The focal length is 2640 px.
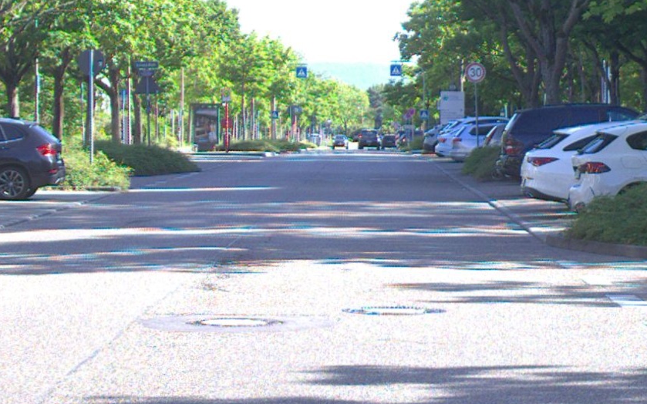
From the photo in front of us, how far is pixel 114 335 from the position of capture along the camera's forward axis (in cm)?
1779

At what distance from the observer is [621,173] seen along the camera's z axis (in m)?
33.2

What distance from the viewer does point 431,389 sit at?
14.6 metres

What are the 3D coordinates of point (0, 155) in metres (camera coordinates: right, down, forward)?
(-6.01, -0.87, 49.43)

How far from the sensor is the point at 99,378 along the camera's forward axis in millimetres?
15072

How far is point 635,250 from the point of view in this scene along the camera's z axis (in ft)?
97.9

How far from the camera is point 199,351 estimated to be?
16.8 meters

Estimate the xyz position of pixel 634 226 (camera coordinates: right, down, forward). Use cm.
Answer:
(356, 28, 3020)

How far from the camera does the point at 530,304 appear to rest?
2099cm

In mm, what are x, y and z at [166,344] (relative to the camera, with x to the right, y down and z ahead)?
(-1022, 921, 17285)

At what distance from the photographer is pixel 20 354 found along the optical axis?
16.6m

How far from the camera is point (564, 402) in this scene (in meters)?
13.9
